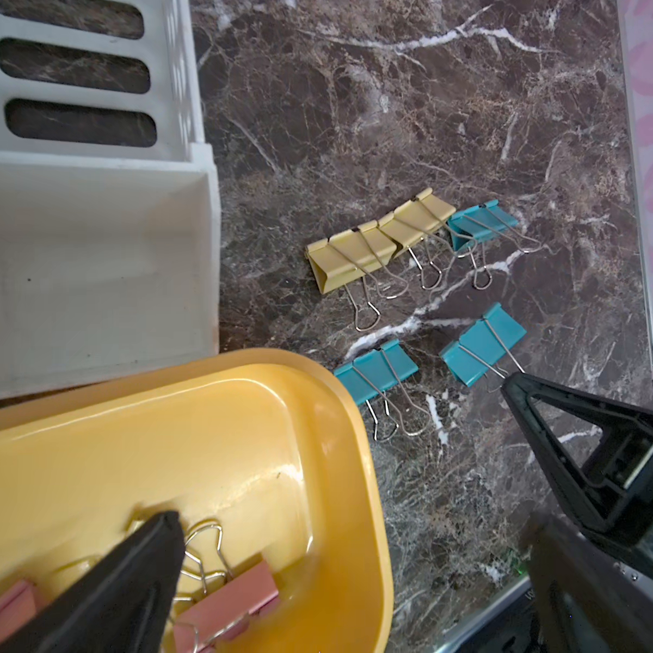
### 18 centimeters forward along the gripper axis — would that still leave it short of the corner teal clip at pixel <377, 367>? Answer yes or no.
No.

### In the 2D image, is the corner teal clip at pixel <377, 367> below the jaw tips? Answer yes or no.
No.

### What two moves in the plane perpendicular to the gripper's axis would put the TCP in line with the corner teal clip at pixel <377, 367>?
1.6 centimeters right, 4.2 centimeters down.

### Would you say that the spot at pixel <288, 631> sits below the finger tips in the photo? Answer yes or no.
Yes.

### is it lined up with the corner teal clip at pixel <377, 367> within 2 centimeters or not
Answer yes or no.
No.

